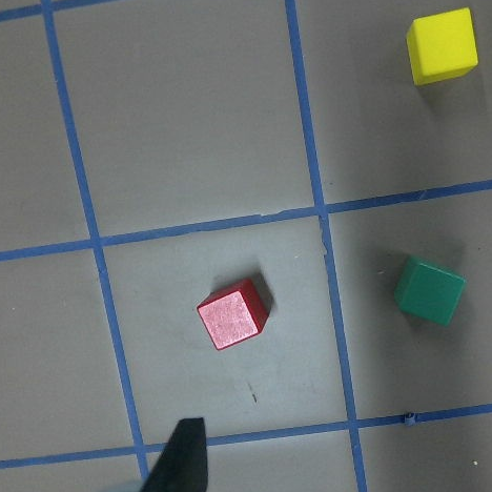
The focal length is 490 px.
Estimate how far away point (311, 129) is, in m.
0.487
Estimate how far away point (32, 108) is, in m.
0.493
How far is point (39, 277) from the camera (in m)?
0.521
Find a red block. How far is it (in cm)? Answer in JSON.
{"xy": [233, 314], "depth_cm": 46.9}
